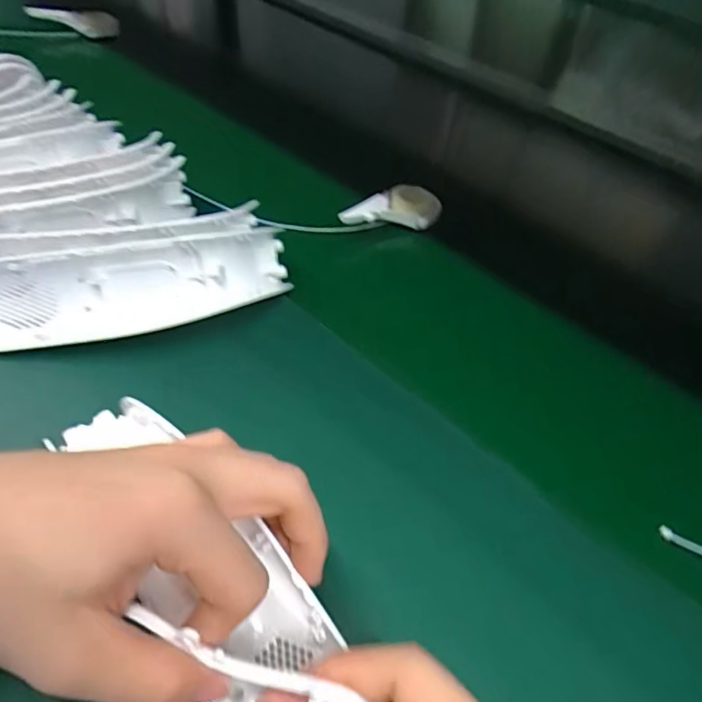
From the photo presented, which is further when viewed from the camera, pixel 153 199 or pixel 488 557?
pixel 153 199

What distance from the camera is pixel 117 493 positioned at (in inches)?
6.40

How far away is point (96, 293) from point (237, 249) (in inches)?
3.51

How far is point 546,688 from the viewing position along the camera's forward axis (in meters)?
0.29

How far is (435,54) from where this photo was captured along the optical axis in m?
1.98

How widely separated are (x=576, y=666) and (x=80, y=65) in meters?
0.81

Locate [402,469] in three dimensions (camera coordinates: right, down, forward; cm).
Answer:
(3.4, 7.8, 34.7)

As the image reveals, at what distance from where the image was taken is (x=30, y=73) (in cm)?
45.1

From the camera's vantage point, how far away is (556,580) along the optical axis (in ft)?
1.01

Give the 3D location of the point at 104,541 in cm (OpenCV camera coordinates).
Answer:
(-7.2, 5.6, 15.5)

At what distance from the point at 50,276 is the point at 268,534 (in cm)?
21.5

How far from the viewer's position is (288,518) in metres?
0.20

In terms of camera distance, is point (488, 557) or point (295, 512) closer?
point (295, 512)

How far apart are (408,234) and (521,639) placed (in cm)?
30.0

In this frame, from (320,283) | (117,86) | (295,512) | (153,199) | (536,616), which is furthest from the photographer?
(117,86)

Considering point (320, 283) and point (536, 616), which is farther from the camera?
point (320, 283)

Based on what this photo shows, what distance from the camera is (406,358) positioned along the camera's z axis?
0.46 m

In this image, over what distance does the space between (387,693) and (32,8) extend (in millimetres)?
787

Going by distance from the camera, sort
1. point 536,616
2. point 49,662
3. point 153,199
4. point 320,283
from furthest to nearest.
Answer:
point 320,283
point 153,199
point 536,616
point 49,662

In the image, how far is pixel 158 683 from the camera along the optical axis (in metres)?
0.16

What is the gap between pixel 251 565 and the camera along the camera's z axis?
174 mm

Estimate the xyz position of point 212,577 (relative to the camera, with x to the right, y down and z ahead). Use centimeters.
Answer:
(-4.3, 7.1, 16.6)
